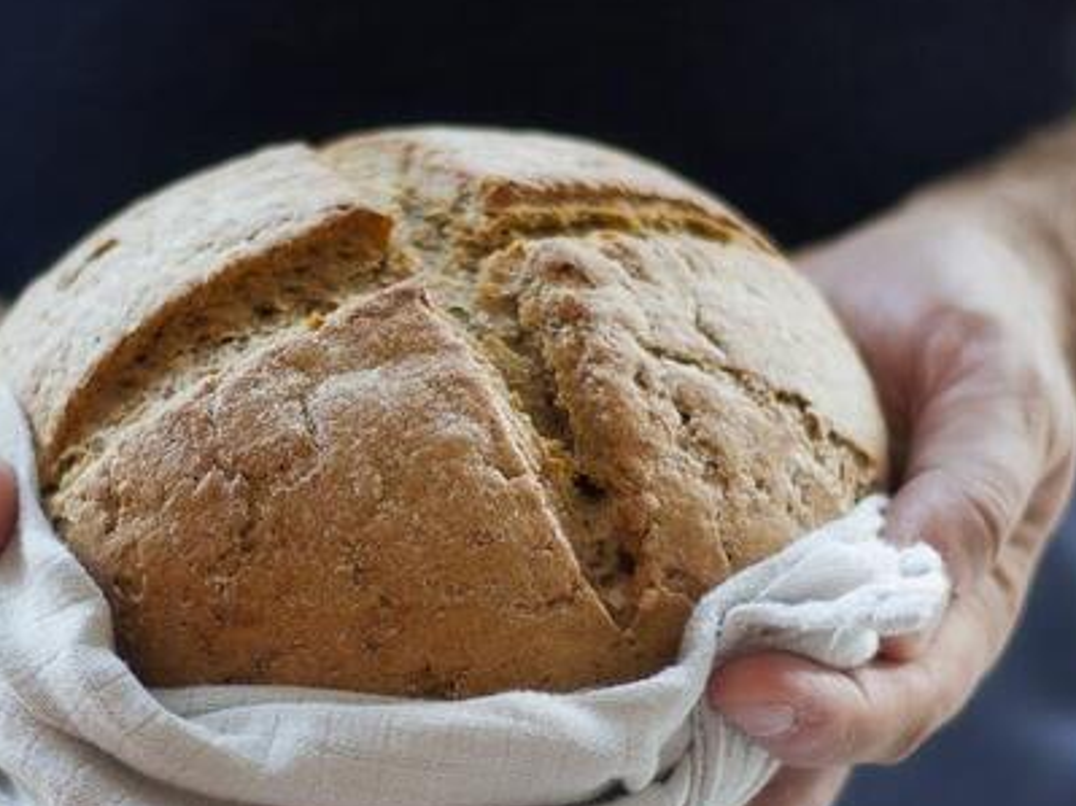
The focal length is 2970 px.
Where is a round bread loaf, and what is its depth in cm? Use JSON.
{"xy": [430, 413], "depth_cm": 71.5}
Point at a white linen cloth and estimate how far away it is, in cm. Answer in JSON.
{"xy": [354, 769], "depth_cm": 69.0}
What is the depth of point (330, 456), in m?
0.711
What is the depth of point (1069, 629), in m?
0.996
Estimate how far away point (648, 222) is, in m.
0.791
